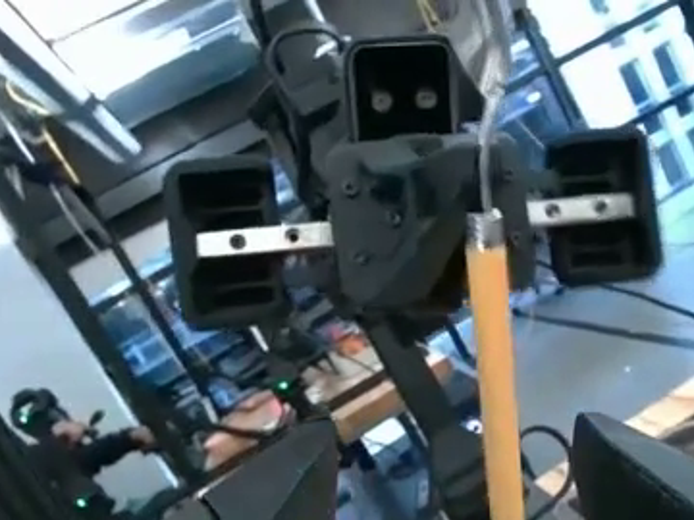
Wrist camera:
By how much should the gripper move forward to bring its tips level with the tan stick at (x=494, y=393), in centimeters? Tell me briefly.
Approximately 6.7cm.
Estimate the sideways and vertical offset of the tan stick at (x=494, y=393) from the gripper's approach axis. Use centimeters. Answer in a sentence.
It's 1.4cm to the right and 2.1cm down in the gripper's frame.
